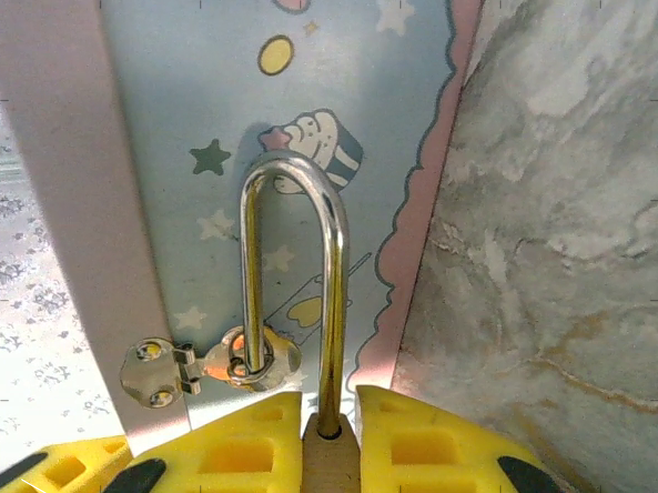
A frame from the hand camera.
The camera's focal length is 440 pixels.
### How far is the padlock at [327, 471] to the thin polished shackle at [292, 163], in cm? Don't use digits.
Five centimetres

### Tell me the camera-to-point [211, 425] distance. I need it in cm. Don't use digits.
Seven centimetres

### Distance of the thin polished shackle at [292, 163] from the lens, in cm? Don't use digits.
Seven centimetres

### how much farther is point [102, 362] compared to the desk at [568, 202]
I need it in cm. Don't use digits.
Two centimetres

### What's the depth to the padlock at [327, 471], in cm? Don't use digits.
Seven centimetres

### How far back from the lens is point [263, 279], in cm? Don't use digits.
Nine centimetres

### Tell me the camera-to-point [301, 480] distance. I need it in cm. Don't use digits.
Seven centimetres

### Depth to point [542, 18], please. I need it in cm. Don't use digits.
Six centimetres

